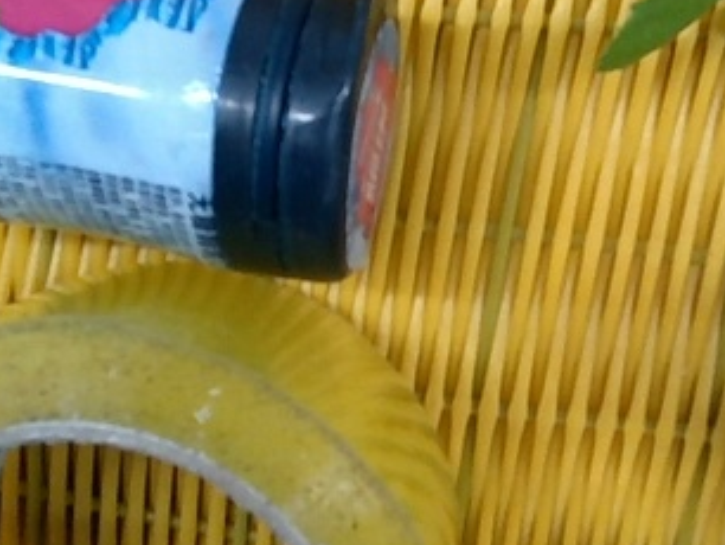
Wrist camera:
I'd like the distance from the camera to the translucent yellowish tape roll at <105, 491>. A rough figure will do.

About 8 in.

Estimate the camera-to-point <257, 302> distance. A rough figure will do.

Approximately 6 in.

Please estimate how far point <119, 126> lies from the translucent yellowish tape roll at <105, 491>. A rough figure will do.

About 4 in apart.

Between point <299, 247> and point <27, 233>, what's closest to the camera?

Should be point <299, 247>.

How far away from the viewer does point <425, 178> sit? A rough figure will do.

Its depth is about 7 in.

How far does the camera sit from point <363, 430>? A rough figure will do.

About 5 in.

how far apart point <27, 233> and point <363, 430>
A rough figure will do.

The distance is about 4 in.

